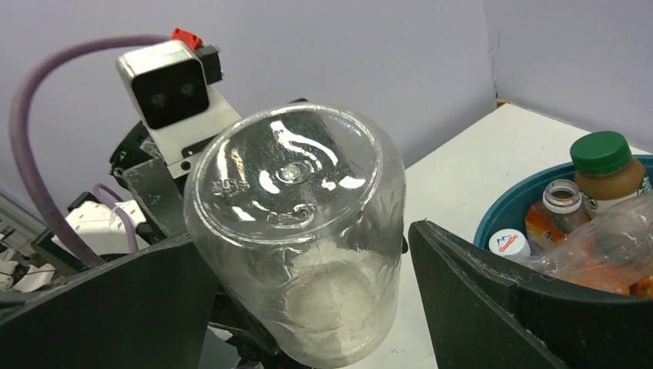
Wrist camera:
When the bottle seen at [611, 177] is moved to the white cap seen at [509, 244], does it go right or left in the photo?
left
Up or down: where is the white cap seen at [509, 244] in the image relative to the bottle?
down
